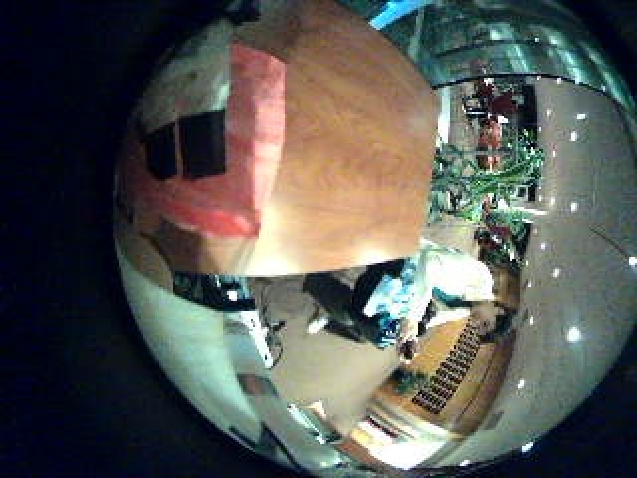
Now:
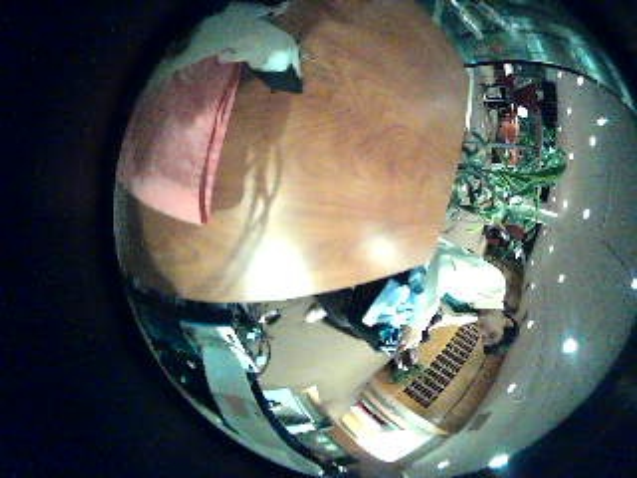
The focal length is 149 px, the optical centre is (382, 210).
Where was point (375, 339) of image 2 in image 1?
[375, 331]
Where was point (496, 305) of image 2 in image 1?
[485, 295]
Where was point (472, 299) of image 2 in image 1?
[462, 291]
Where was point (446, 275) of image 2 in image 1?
[434, 270]
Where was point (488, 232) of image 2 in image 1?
[478, 236]
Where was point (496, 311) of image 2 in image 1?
[486, 301]
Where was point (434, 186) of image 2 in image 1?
[411, 192]
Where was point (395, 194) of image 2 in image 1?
[381, 198]
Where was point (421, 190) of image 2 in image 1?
[400, 195]
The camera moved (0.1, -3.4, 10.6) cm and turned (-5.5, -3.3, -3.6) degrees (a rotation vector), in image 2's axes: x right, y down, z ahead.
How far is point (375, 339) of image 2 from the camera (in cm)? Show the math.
Match in image 1: (375, 331)
Lens distortion: too large to triangulate
Depth by eye ≈ 40.6 cm
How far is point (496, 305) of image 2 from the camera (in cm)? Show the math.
Match in image 1: (485, 295)
Lens distortion: too large to triangulate
Depth by eye ≈ 52.2 cm
